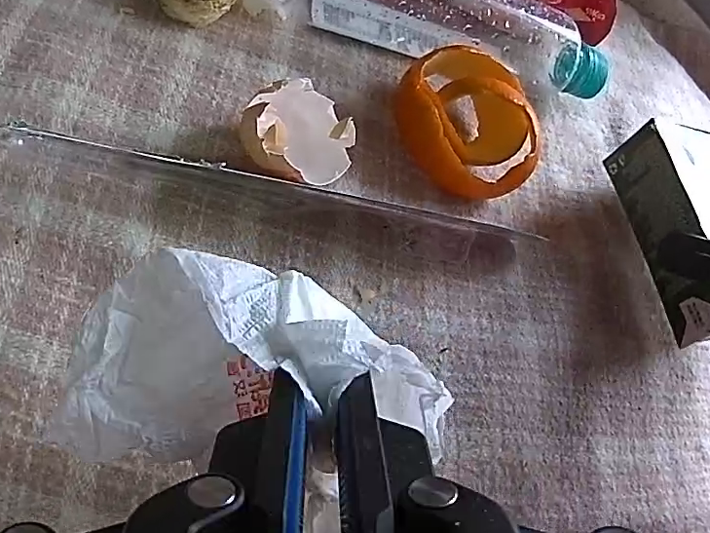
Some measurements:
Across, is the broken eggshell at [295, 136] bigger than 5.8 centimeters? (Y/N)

N

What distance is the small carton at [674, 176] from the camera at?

about 24.5 centimeters

